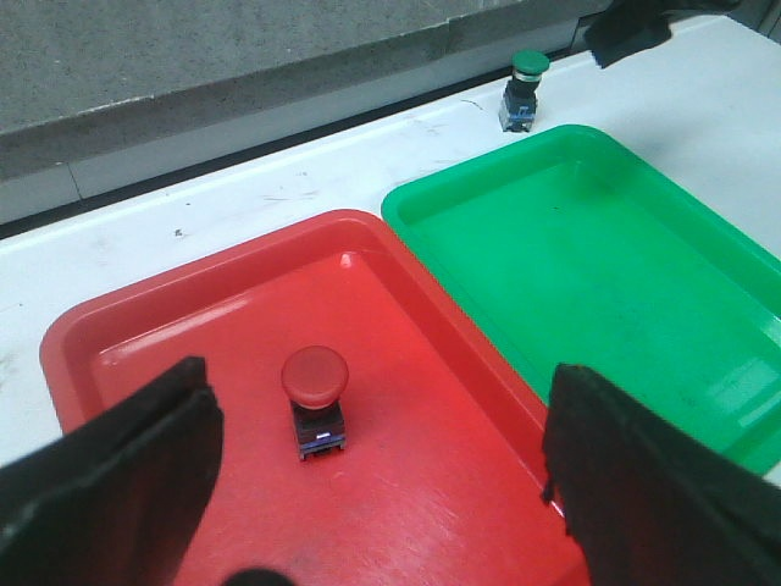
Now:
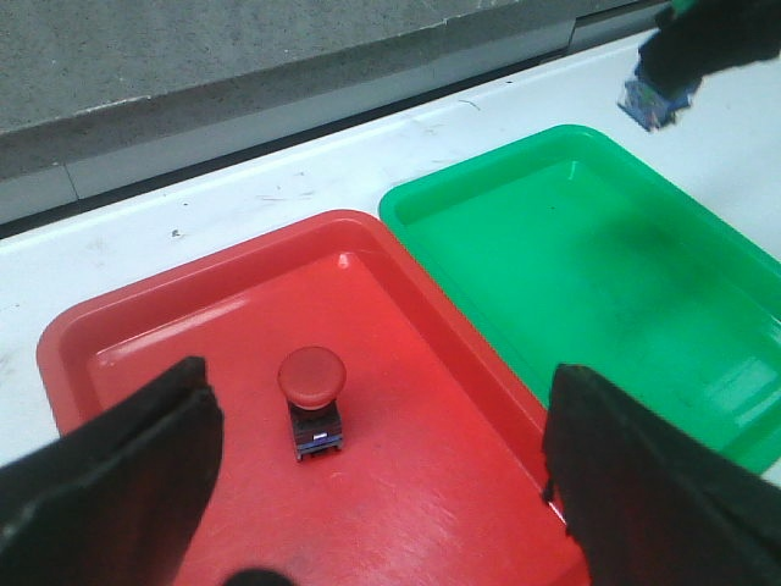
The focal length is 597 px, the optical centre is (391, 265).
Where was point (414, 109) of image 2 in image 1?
[416, 109]
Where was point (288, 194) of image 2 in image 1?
[290, 194]
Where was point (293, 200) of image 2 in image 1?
[295, 200]
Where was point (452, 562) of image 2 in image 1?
[454, 562]
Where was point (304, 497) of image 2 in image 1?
[307, 497]
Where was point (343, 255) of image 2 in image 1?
[346, 255]
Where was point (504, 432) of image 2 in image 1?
[507, 432]
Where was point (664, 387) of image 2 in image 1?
[667, 387]
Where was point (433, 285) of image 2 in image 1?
[436, 284]
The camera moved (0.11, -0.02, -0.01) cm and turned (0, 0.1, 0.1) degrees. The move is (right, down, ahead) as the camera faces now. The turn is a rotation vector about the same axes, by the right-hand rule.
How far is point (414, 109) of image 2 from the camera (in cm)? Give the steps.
Same point in image 1: (416, 109)
Lens distortion: small
Without the rotation = (416, 109) rotated by (0, -0.1, -0.1) degrees = (415, 109)
Disparity in x = 415 - 414 = 1 px, too small to triangulate
Depth by eye ~ 65.3 cm
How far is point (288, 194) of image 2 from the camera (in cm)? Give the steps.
Same point in image 1: (290, 194)
Lens distortion: small
Without the rotation = (290, 194) rotated by (0, -0.1, -0.1) degrees = (289, 194)
Disparity in x = 289 - 288 = 1 px, too small to triangulate
Depth by eye ~ 54.7 cm
